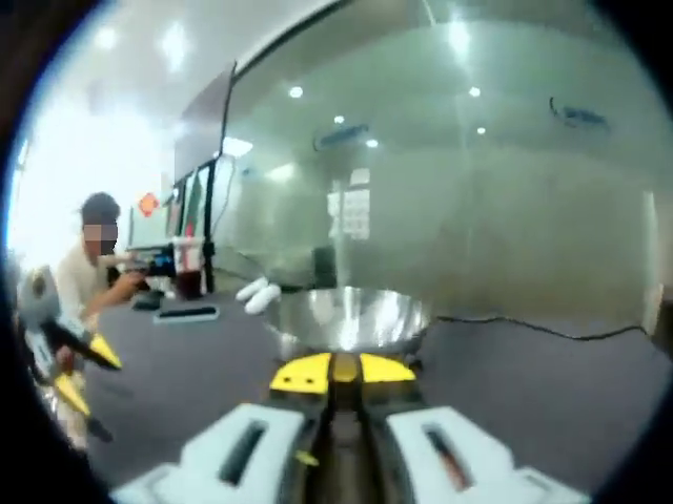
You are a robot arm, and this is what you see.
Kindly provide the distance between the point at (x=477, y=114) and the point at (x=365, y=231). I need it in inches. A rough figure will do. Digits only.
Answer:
20
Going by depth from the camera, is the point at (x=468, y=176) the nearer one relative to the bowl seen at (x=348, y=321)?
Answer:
No.
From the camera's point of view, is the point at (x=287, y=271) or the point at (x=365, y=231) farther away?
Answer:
point at (x=287, y=271)
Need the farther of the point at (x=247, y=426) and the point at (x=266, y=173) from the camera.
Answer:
point at (x=266, y=173)
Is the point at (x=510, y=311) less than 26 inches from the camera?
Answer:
Yes.
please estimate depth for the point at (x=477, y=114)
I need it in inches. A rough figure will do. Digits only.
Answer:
17
